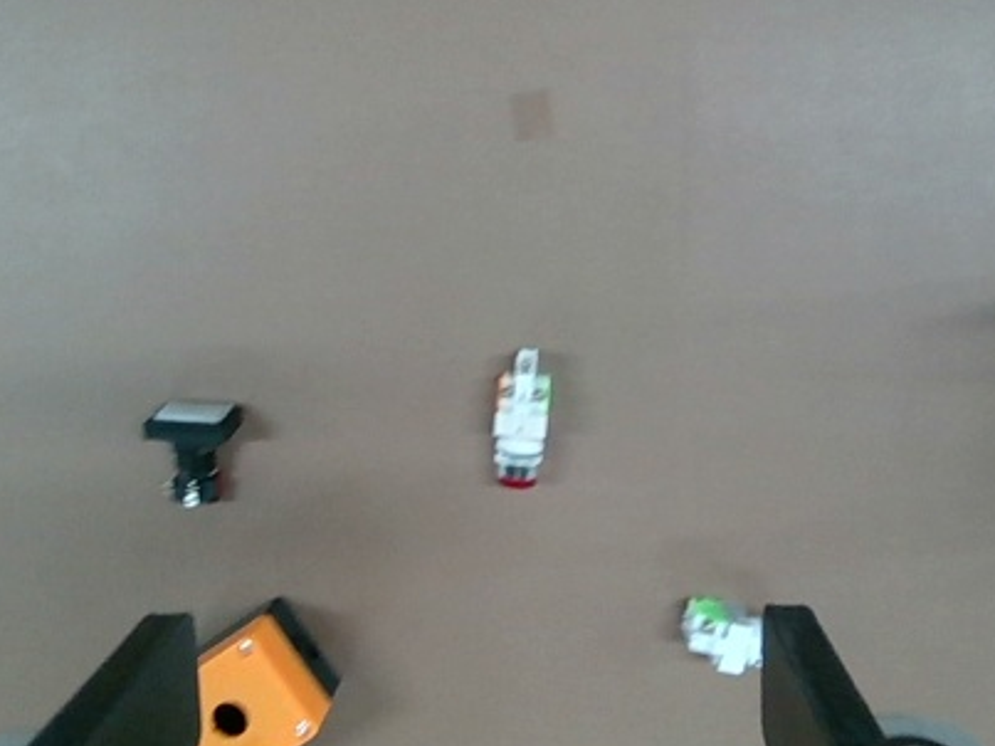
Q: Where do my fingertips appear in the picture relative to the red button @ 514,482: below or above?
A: below
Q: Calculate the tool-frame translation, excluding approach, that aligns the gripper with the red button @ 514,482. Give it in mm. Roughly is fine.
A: 9 to the left / 102 down
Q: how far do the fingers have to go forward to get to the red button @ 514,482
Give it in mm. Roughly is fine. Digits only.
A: 406
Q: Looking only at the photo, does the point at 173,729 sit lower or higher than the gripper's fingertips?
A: lower
